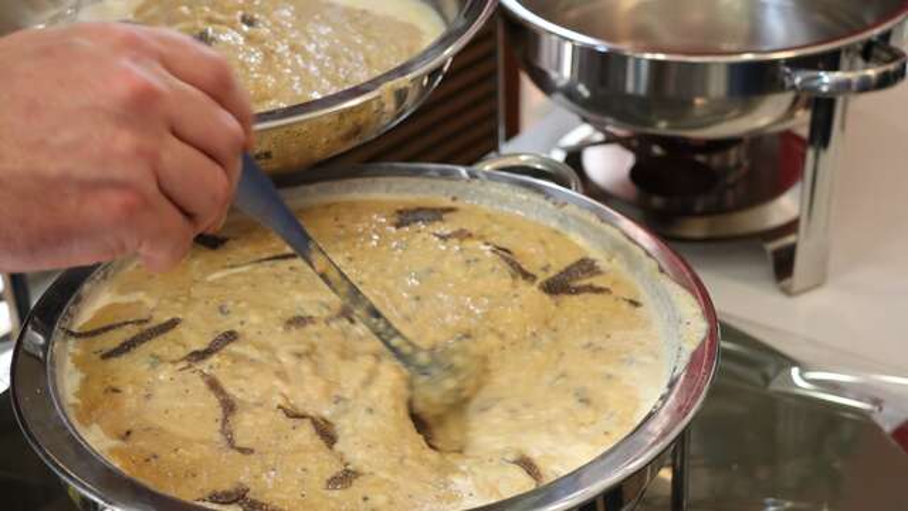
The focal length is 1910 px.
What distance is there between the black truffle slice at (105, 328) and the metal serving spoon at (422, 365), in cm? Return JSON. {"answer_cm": 19.3}
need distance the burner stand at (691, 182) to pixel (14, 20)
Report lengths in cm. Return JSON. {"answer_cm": 52.0}
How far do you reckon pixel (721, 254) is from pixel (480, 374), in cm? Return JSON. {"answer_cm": 38.3}
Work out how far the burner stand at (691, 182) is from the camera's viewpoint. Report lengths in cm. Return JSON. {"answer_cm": 145.8}
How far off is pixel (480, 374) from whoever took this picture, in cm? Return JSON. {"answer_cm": 112.9}
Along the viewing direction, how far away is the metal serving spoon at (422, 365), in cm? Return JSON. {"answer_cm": 112.0}
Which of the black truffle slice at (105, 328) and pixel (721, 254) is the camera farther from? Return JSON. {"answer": "pixel (721, 254)"}
